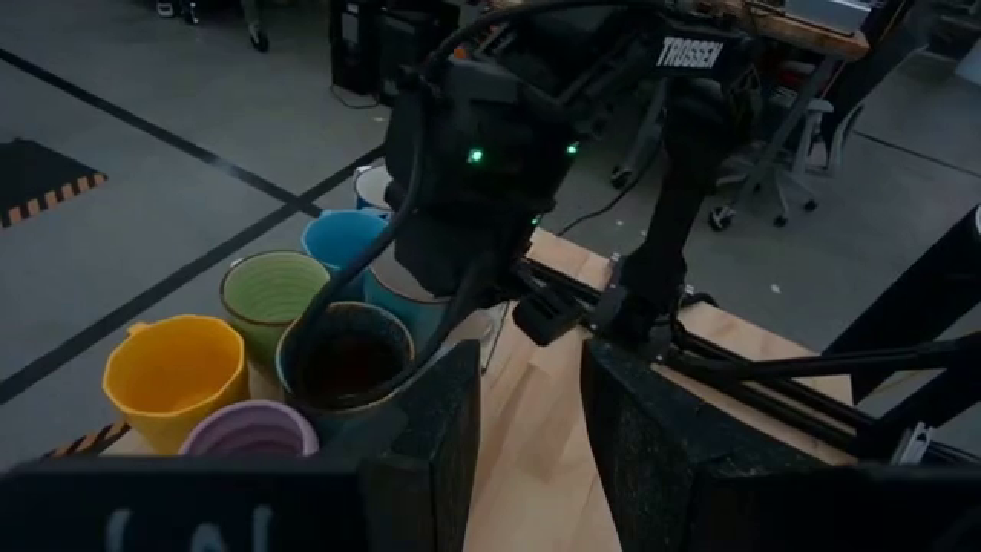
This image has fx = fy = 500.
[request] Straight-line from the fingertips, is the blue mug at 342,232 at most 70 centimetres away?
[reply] Yes.
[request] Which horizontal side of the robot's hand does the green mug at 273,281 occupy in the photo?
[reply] Left.
